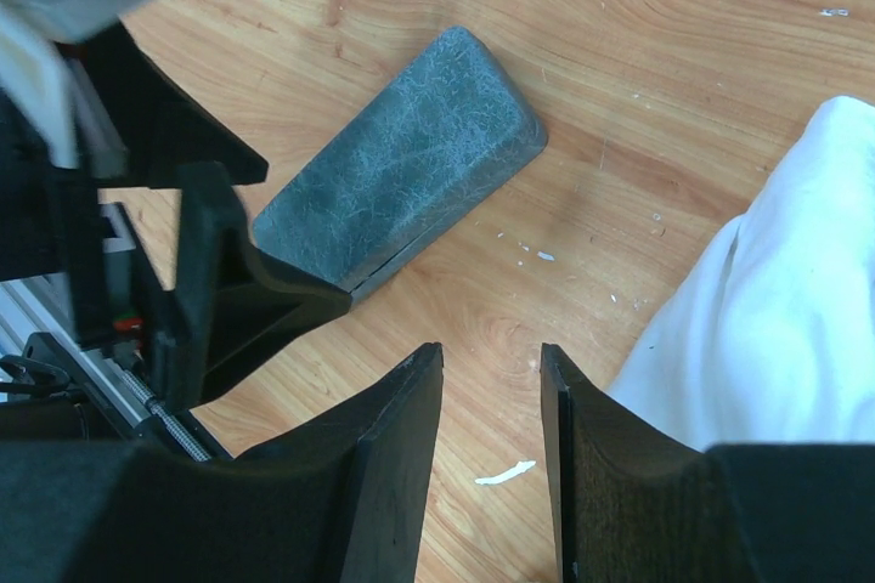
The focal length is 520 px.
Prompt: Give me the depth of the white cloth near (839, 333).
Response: 13.6 centimetres

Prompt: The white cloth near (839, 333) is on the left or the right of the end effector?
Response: Right

